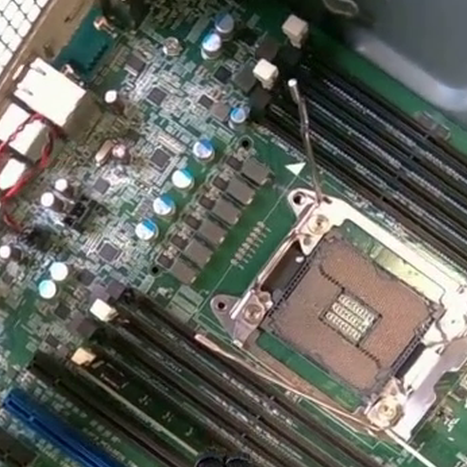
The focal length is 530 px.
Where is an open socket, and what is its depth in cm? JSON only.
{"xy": [347, 315], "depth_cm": 22.7}
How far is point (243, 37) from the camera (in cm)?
22.6
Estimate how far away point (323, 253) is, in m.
0.23
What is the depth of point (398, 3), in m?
0.19
